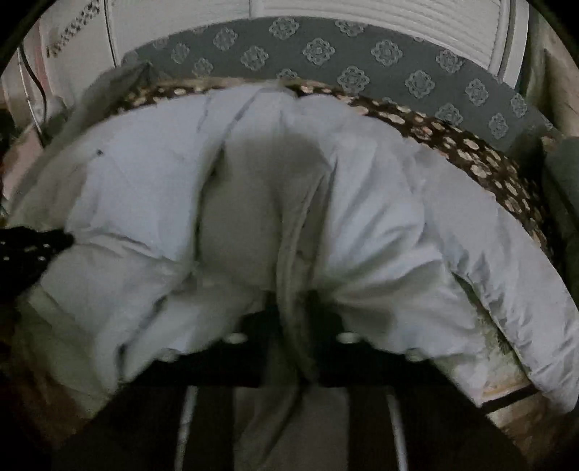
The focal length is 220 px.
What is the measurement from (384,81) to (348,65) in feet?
0.336

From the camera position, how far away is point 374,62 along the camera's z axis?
407 millimetres

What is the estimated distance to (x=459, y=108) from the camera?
0.392 metres

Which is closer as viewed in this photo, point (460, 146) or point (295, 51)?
point (460, 146)

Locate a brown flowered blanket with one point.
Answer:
(481,159)

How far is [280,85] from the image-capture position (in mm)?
475

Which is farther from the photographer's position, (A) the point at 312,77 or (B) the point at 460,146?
(A) the point at 312,77

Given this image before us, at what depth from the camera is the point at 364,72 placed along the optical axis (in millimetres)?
434

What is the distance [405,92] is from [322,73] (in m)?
0.225

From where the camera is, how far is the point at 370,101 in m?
0.434

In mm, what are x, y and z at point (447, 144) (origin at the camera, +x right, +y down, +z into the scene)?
(344, -207, 364)

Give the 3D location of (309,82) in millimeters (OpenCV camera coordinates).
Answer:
(52, -409, 477)

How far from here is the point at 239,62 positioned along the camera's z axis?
485 mm

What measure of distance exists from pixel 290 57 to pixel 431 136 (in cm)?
41.4

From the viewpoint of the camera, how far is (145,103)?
44.6cm

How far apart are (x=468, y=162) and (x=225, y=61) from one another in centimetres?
69.2

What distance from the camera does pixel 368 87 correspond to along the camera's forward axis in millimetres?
458
